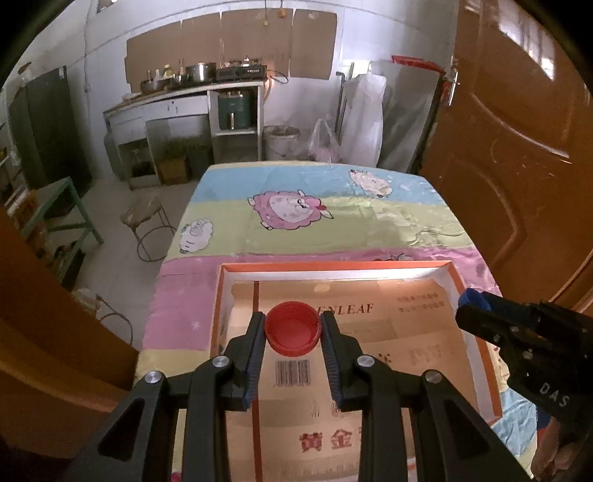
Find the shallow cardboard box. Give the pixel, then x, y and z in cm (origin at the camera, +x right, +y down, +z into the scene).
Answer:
(335, 265), at (4.7, 0.7, 25.2)

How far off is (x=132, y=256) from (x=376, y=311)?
1324mm

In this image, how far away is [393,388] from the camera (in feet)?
0.21

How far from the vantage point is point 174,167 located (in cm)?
145.2

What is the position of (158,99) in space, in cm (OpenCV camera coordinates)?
(-88.1, -103.6, 101.2)

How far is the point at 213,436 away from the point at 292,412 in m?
0.15

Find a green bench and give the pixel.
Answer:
(83, 210)

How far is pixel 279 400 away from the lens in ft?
0.58

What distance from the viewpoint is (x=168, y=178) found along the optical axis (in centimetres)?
151.3

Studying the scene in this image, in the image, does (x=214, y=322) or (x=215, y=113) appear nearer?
(x=214, y=322)

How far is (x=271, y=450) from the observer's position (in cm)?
14.6

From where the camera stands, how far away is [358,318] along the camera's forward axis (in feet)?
0.77

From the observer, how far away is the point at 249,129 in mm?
1366

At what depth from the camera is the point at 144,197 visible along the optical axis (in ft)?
3.26

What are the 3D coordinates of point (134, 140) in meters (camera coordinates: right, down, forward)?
(-1.184, -0.877, 1.206)

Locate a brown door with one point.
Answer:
[519, 141]

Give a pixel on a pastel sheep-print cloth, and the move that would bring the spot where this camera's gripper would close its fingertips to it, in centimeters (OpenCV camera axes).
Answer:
(319, 211), offset (4.1, -11.0, 22.9)

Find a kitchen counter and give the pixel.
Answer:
[185,96]

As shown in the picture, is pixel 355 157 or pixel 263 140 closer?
pixel 355 157

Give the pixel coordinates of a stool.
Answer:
(148, 219)

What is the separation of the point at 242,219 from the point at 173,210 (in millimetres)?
1268

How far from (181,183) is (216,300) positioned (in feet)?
5.56

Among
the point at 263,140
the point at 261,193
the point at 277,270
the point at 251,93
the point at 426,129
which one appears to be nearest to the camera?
the point at 277,270
